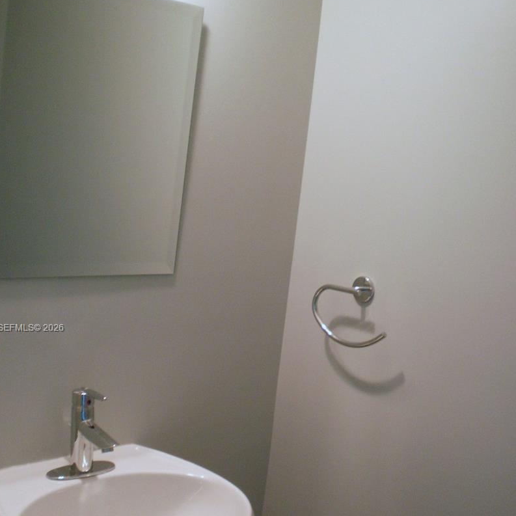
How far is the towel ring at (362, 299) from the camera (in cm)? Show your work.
Endpoints: (340, 285), (355, 349)
Physical size ≈ 15.0 cm
Apparent size = sqrt((355 - 340)^2 + (349 - 285)^2) = 66 px
Focal length ≈ 790 px
Distance = focal length * physical size / apparent size = 790 * 15.0 / 66 = 179.5 cm
